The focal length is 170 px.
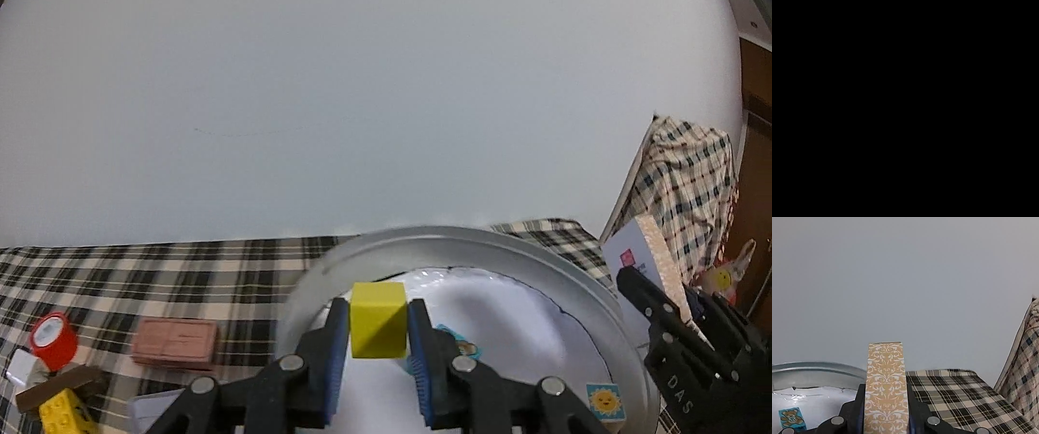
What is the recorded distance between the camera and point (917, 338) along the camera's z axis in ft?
1.32

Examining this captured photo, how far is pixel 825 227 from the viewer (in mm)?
291

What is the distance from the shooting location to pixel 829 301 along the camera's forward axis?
0.33 m

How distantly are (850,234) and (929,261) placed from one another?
0.623 feet

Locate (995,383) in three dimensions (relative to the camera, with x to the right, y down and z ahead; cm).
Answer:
(35.6, 20.5, 53.5)

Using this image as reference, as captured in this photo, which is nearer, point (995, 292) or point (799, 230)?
point (799, 230)

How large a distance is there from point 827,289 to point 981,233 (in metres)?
0.43

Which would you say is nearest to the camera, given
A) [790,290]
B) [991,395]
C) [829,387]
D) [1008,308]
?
[829,387]

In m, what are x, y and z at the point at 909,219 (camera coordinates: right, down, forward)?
(0.018, -0.251, 0.331)

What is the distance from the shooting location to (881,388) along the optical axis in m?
0.10

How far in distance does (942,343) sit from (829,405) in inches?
12.31

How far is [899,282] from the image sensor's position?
1.186 feet

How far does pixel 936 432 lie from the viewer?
0.07m

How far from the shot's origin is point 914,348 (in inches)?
16.04

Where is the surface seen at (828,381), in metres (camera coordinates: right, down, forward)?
(-0.137, 0.098, 0.256)

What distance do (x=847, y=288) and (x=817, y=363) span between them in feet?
0.57

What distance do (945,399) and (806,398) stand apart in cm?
27.1

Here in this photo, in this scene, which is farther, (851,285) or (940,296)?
(940,296)

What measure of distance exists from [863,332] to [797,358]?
7.06 inches

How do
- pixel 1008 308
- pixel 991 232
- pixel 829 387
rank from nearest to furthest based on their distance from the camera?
pixel 829 387 < pixel 991 232 < pixel 1008 308

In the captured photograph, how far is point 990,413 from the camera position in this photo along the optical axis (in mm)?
272

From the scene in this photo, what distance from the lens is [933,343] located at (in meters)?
0.42

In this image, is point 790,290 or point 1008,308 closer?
point 790,290
